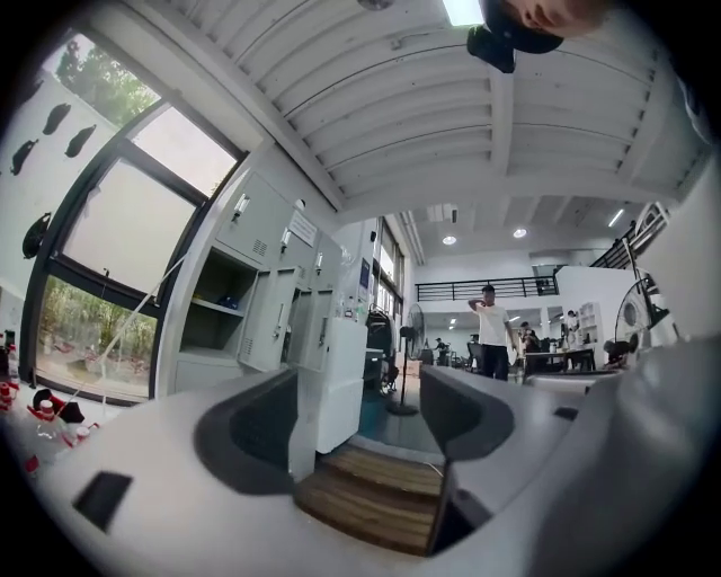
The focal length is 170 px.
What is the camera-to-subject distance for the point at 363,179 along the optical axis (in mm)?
1830

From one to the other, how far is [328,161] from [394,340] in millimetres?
2722

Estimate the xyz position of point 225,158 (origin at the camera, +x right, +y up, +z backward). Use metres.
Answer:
(-1.233, 1.187, -1.073)

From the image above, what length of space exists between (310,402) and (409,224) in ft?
18.50

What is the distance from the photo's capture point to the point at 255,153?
104.9 cm

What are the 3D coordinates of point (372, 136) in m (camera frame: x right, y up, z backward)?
(0.105, 1.454, -1.313)

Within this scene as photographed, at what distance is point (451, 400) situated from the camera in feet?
0.20

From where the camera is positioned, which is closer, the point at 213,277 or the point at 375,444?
the point at 213,277

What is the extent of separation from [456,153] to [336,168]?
1.30 metres

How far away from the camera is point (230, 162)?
1119mm

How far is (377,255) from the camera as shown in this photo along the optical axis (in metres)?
4.11

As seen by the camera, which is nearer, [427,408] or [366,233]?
[427,408]

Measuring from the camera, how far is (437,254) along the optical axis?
20.181 ft

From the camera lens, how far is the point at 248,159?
1.01 metres

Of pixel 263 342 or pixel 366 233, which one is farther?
pixel 366 233

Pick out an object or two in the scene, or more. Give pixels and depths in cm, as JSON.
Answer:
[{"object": "lockers", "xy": [270, 304], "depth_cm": 63.3}]

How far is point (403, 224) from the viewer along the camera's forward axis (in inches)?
213.77

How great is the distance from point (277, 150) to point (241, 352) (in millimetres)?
1727
